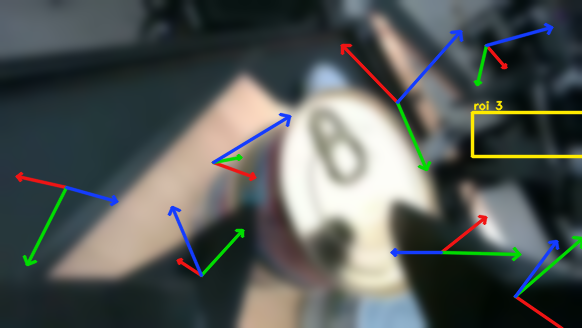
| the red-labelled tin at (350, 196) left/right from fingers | 0.5 inches right. |
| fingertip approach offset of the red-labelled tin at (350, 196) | 0.5 inches. |
